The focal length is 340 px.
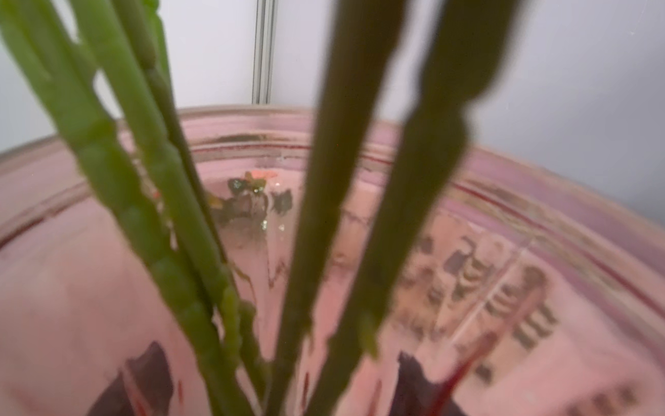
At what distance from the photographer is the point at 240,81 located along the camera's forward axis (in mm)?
744

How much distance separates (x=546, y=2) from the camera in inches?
21.32

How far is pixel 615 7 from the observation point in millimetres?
513

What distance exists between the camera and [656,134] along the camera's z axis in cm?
54.9

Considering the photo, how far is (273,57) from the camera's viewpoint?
78.5 centimetres

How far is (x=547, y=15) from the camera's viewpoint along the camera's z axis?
21.49 inches

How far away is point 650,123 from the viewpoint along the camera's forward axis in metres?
0.548

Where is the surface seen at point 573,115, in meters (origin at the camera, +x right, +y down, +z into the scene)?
(0.366, -0.137, 0.582)

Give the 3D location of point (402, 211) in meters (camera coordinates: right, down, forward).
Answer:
(0.009, 0.000, 0.050)

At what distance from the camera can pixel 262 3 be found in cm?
71.3

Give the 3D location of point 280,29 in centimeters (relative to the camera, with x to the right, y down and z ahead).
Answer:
(-12.1, -38.6, 75.3)

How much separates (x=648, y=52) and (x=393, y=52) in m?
0.655

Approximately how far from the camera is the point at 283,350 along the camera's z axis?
0.084 meters
